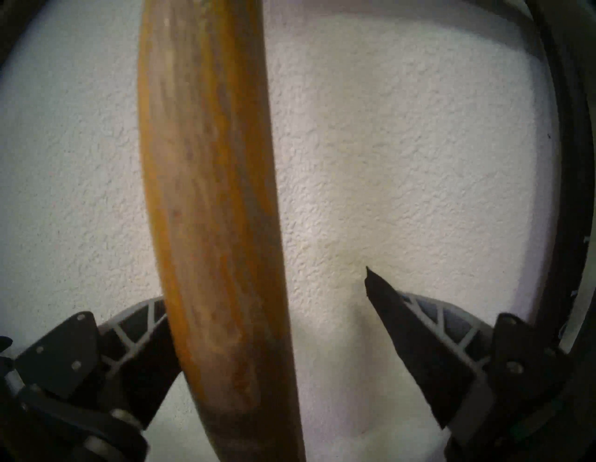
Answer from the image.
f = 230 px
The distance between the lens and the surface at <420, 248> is 13.2 centimeters.
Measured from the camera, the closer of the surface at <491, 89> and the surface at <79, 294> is the surface at <491, 89>.
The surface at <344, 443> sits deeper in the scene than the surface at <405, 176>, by 5.4 centimeters.
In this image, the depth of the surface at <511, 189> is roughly 12.5 centimeters.
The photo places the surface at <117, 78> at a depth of 10.6 centimeters.
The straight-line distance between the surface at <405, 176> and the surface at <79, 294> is 23.3 centimeters.
